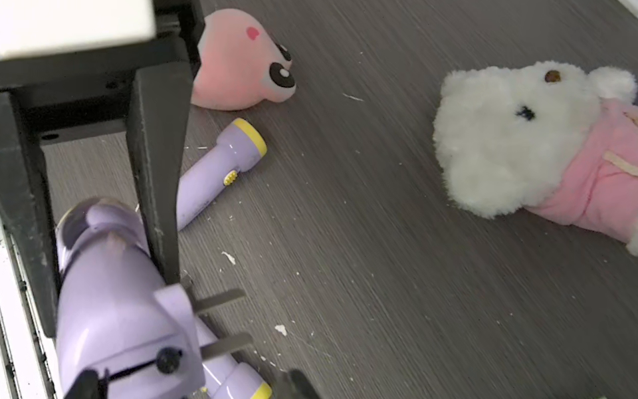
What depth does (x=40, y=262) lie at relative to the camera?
13.4 cm

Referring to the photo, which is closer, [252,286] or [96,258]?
[96,258]

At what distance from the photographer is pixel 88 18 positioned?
0.071 meters

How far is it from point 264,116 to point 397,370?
0.834 feet

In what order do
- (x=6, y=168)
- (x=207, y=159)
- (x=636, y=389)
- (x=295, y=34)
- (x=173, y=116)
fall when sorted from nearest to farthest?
(x=6, y=168)
(x=173, y=116)
(x=207, y=159)
(x=636, y=389)
(x=295, y=34)

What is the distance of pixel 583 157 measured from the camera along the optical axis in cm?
41.2

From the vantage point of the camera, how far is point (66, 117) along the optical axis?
0.156 metres

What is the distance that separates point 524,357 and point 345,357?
148 millimetres

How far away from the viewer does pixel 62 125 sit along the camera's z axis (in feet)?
0.530

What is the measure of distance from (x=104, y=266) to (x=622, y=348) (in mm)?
468

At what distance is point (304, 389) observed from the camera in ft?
0.300

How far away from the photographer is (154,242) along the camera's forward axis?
0.153 metres

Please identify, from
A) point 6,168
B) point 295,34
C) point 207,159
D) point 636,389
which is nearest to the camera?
point 6,168

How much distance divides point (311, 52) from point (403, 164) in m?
0.156

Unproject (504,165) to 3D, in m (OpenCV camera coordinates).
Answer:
(0.142, -0.030, 0.415)

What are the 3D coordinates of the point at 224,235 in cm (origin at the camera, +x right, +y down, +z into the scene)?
(-9.5, 3.3, 44.2)

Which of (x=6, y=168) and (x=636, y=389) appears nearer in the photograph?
(x=6, y=168)

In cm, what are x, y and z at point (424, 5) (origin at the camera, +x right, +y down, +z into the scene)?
(12.0, -21.9, 56.3)

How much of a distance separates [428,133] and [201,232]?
0.256 metres

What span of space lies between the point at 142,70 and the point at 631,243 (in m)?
0.384

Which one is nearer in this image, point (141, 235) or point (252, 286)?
point (141, 235)

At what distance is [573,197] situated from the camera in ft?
1.388

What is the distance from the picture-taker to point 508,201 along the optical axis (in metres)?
0.416
